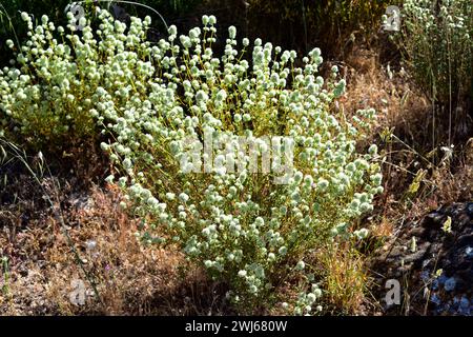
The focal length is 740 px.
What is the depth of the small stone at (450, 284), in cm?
320.9
